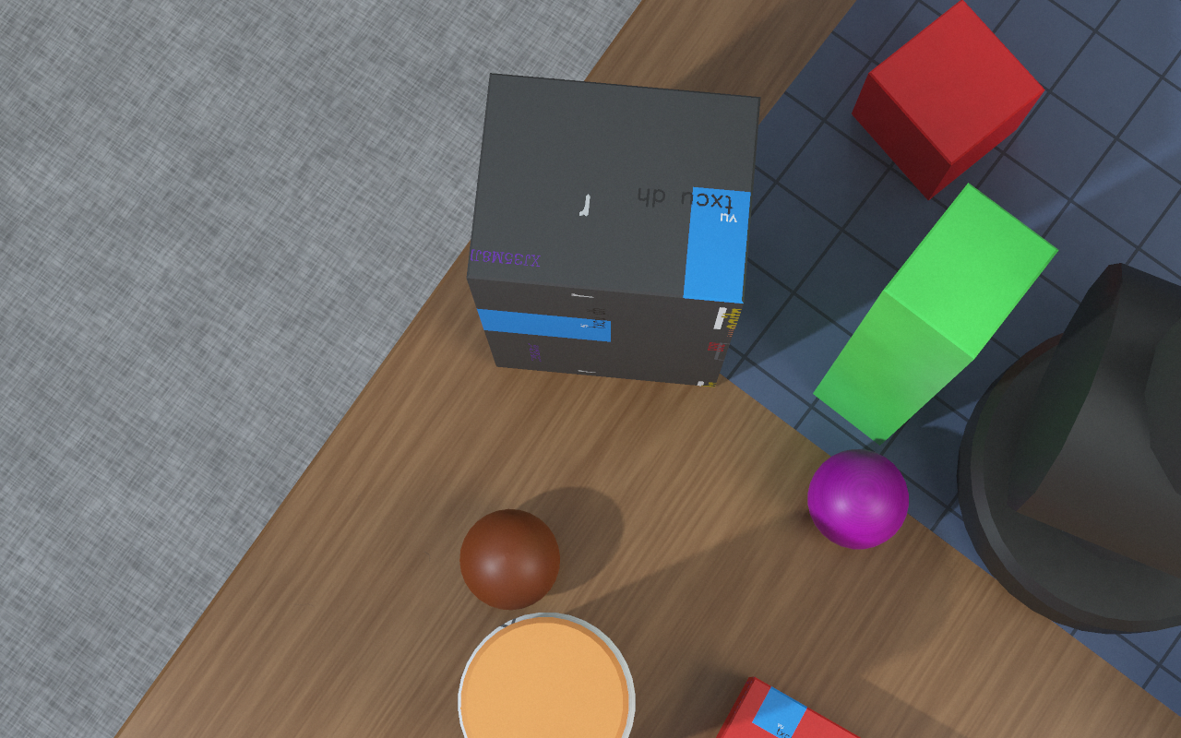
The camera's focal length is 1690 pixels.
Of the ball near (858,499) and the box near (612,227), the more remote from the camera is the ball.
Of the cube near (946,99) and pixel (243,341), the more remote from the camera is pixel (243,341).
Of pixel (972,133) and pixel (542,97), the more remote from the camera is pixel (972,133).
Of pixel (900,128) and pixel (1165,378), the more remote from the camera is pixel (900,128).
In the real scene, the ball near (858,499) and the box near (612,227) are separated by 0.17 m, point to point.
The real-world distance between the cube near (946,99) and pixel (243,341) is approximately 0.98 m.
The estimated depth of pixel (388,276) from the camera is 1.55 m.
